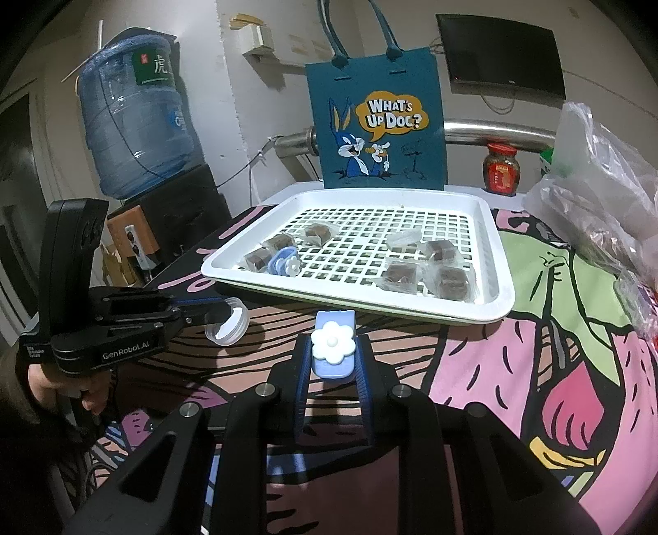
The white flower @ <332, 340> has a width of 2 cm.
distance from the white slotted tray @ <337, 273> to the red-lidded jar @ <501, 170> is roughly 41 cm
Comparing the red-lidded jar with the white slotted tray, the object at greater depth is the red-lidded jar.
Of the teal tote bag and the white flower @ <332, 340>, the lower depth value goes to the white flower.
